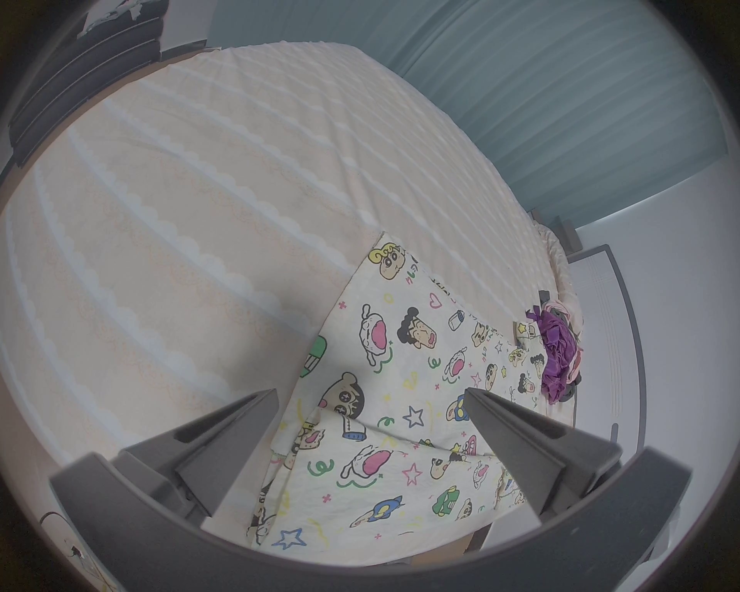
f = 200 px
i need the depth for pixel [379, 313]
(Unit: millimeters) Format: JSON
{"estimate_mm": 207}

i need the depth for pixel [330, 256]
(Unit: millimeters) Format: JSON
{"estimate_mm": 201}

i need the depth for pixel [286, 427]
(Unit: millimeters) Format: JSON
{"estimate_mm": 135}

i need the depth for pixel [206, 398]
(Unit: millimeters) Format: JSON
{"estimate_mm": 112}

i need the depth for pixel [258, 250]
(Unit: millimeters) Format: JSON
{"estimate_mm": 164}

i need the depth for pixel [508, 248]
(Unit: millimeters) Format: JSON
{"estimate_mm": 530}

